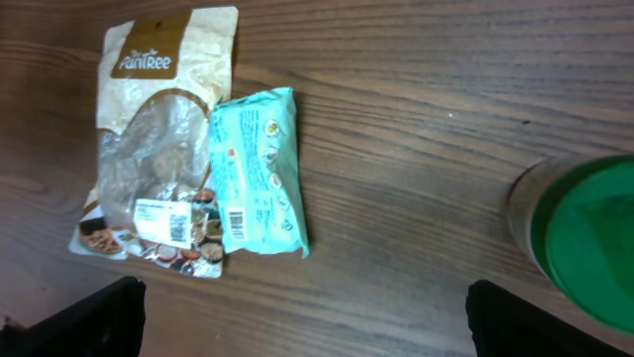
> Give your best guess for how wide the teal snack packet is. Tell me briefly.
About 6.9 cm, judging by the image.
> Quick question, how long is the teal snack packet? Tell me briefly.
close to 12.3 cm
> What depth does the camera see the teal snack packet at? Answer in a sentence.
The teal snack packet sits about 22.9 cm away.
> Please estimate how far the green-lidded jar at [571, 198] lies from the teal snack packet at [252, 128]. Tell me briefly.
18.3 cm or so.
